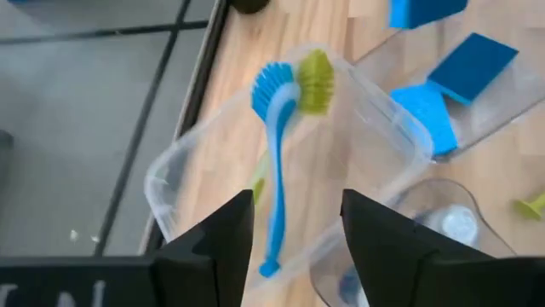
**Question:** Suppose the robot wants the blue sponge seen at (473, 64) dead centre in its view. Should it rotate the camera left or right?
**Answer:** right

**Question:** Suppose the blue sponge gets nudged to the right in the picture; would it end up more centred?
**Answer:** no

